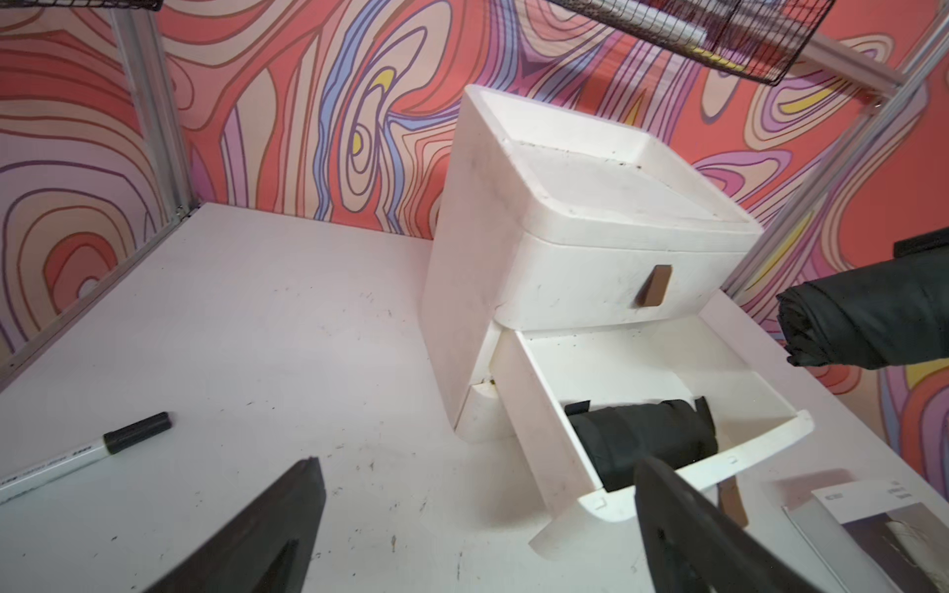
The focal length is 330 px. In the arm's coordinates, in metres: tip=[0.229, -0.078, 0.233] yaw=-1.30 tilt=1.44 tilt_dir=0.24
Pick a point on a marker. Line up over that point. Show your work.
Marker: pixel (120, 439)
Where the gripper would land: below the image
Error right in the image ~ -0.235 m
Error up in the image ~ 0.103 m
Image right, in the arm's axes = (cos(yaw), sin(yaw)) = (cos(-1.30), sin(-1.30)) = (0.267, -0.964)
Image up, in the arm's axes = (-sin(yaw), cos(yaw)) = (0.964, 0.267)
Move = error right * image right + error up * image up = -0.235 * (0.267, -0.964) + 0.103 * (0.964, 0.267) = (0.037, 0.254) m
Target = tip + move = (0.229, -0.078) + (0.037, 0.254) = (0.266, 0.176) m
Distance to move = sqrt(0.037**2 + 0.254**2) = 0.257 m
Lined up to begin with (within 0.02 m)? 0.257 >= 0.02, so no
